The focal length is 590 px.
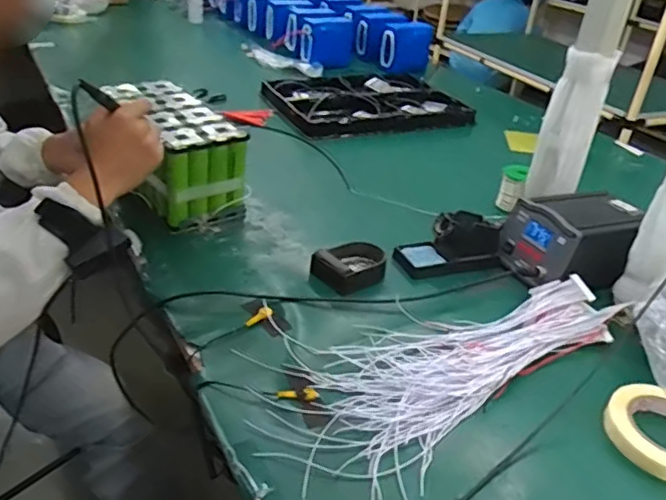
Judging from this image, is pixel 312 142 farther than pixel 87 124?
Yes

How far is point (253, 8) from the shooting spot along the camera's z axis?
2070mm

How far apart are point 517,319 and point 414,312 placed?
0.428 ft

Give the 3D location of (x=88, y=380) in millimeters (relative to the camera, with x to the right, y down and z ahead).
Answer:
(-359, 192, 860)

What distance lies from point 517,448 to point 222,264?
0.459m

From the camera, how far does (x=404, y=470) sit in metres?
0.551

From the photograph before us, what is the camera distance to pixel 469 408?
2.040 feet

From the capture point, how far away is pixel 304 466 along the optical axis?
0.544 meters

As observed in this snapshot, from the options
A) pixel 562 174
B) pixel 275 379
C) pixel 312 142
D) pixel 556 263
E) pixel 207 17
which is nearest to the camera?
pixel 275 379

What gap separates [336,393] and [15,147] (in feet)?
1.898

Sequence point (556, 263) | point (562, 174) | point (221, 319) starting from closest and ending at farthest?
point (221, 319) < point (556, 263) < point (562, 174)

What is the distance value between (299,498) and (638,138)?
5.859ft

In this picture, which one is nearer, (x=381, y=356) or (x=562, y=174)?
(x=381, y=356)

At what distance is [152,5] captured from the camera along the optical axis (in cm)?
212.0

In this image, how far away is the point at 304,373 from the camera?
0.632 m

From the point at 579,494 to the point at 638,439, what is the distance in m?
0.099

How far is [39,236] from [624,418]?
2.146 feet

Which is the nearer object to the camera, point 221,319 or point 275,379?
point 275,379

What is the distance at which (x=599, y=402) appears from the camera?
2.105ft

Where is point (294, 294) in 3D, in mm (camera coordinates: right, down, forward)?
(-50, 59, 772)

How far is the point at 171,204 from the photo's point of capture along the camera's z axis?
2.840ft

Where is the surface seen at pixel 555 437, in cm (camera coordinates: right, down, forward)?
(23.0, 19.3, 60.7)

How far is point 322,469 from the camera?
54.3 cm
